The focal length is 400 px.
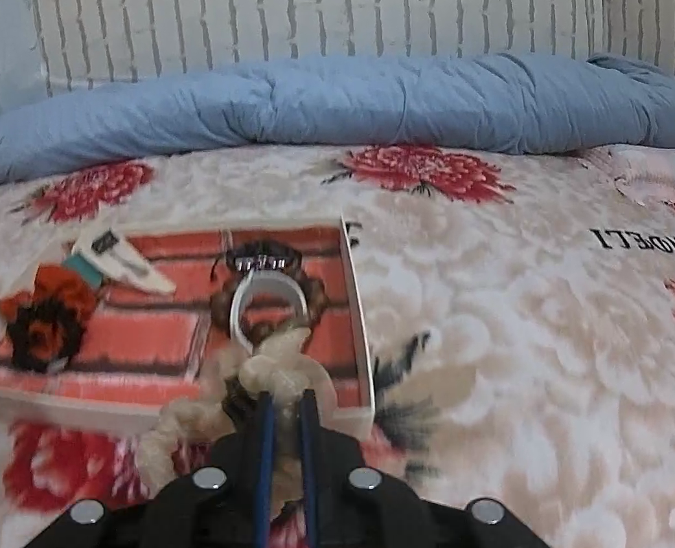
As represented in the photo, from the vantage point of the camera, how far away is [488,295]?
0.340 m

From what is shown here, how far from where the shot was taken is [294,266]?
1.199 ft

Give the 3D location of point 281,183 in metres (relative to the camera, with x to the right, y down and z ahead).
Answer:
(-0.079, -0.132, 0.567)

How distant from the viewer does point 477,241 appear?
15.79 inches

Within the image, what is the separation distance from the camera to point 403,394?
0.856ft

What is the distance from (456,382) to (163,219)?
1.308 feet

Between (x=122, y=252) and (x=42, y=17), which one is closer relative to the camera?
(x=122, y=252)

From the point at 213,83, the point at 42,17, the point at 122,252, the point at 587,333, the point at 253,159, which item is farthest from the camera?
the point at 42,17

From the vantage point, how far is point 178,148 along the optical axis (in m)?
0.718

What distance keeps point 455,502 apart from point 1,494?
0.288m

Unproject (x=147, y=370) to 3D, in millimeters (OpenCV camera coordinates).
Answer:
(-139, 71, 265)

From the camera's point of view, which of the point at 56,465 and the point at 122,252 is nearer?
the point at 56,465

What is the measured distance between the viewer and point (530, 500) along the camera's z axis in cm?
18.5

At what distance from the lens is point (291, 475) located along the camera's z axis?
116 millimetres

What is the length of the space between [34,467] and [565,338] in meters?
0.410

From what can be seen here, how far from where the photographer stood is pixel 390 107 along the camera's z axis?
0.695 meters

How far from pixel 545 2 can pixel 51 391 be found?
57.25 inches

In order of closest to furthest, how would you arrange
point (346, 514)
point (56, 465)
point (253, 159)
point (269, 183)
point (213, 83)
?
point (346, 514) → point (56, 465) → point (269, 183) → point (253, 159) → point (213, 83)

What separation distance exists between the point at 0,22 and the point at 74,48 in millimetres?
351

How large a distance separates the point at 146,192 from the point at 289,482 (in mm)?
560

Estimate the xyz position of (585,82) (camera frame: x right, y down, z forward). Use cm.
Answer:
(54.1, -40.8, 65.7)

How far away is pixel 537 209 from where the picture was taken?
1.660 ft

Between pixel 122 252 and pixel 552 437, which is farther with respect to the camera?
pixel 122 252
